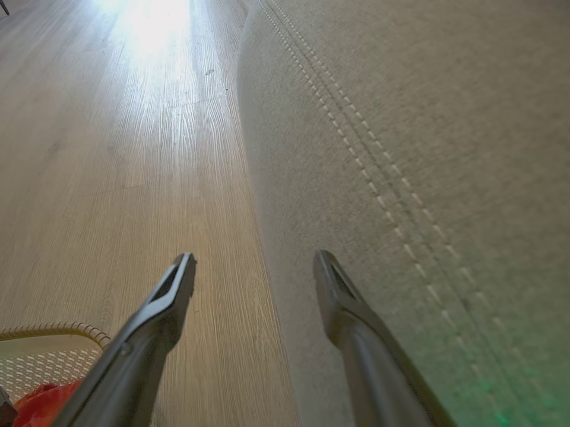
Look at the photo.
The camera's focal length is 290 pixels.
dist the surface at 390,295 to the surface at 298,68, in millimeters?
~139 millimeters
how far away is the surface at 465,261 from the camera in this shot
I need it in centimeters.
Looks like 8.3 centimeters.
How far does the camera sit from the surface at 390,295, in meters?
Maybe 0.100 meters.
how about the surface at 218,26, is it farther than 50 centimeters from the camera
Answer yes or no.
yes
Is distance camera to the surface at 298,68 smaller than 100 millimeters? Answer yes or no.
no
